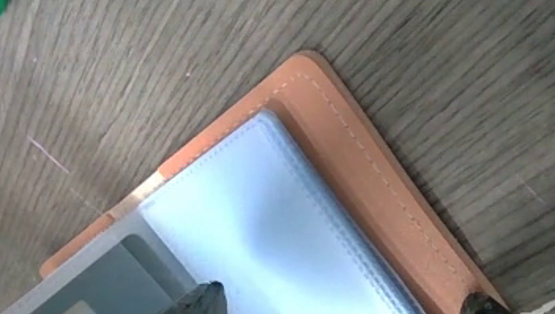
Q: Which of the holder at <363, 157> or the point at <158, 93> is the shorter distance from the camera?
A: the holder at <363, 157>
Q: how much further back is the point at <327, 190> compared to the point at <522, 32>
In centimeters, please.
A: ~3.4 centimeters
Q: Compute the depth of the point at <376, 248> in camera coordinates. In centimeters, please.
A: ~14.7 centimeters
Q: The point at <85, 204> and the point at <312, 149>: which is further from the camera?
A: the point at <85, 204>
